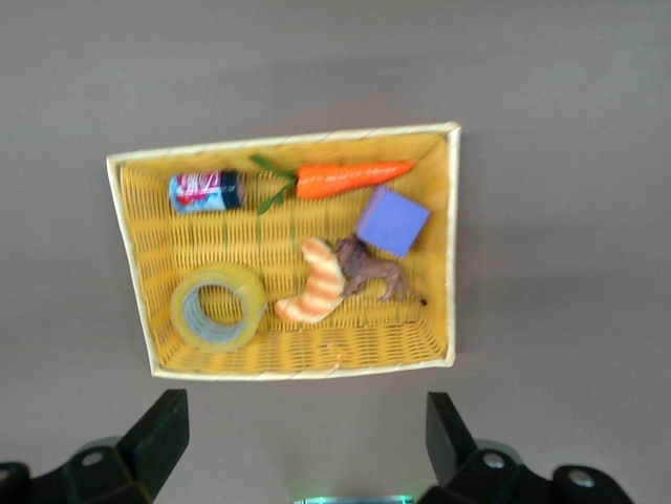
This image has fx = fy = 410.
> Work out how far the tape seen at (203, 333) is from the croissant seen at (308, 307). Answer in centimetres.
That's roughly 14.2 centimetres.
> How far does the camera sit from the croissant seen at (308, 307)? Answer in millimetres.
517 millimetres, roughly.
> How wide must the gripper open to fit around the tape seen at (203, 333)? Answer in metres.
Something like 0.116 metres.
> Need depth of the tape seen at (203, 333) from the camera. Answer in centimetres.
Approximately 52.5 centimetres.
